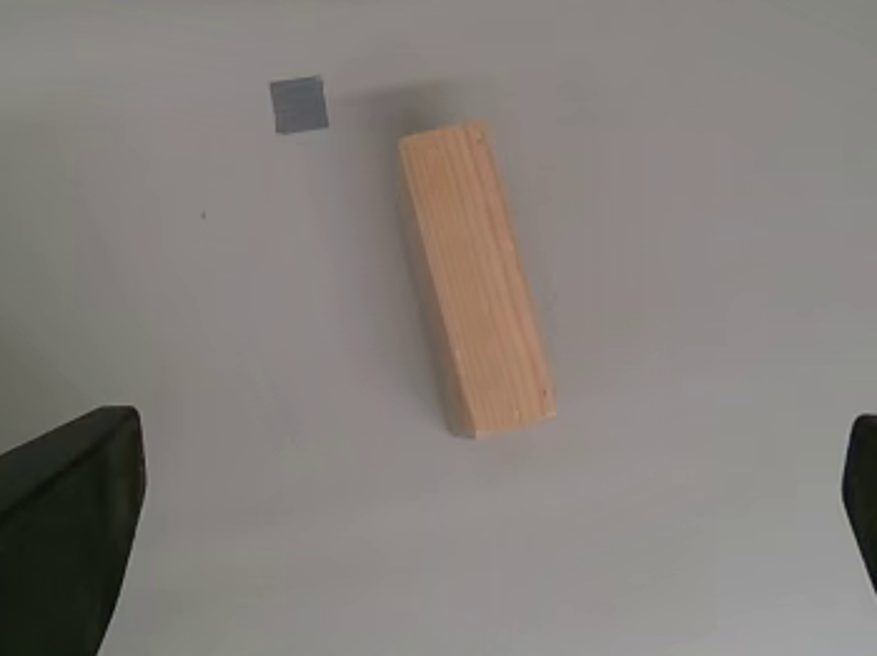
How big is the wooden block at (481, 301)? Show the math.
Physical size ~ 12.2 cm
Edge pixels: (446, 128), (508, 430)
Size in pixels = sqrt((508 - 446)**2 + (430 - 128)**2) = 308 px
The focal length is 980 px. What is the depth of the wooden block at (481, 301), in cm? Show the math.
Distance = focal length * physical size / size in pixels = 980 * 12.2 / 308 = 38.8 cm
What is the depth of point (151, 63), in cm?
44.7
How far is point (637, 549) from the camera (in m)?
0.44
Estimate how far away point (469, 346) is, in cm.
38.0
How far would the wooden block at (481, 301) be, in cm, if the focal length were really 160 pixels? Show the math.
Distance = focal length * physical size / size in pixels = 160 * 12.2 / 308 = 6.3 cm
